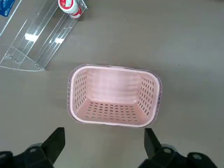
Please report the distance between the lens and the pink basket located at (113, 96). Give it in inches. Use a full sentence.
The estimated depth of the pink basket located at (113, 96) from the camera is 24.1 inches.

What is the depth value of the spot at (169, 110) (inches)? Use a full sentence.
The estimated depth of the spot at (169, 110) from the camera is 25.2 inches.

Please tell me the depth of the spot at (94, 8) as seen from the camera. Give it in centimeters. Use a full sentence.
The distance between the lens and the spot at (94, 8) is 54.0 centimeters.

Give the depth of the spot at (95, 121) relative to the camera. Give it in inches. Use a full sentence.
The spot at (95, 121) lies at roughly 18.2 inches from the camera.

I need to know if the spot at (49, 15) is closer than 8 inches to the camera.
No.

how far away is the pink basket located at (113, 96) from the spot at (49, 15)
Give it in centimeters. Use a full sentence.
Going straight from the spot at (49, 15) to the pink basket located at (113, 96) covers 42.3 centimeters.

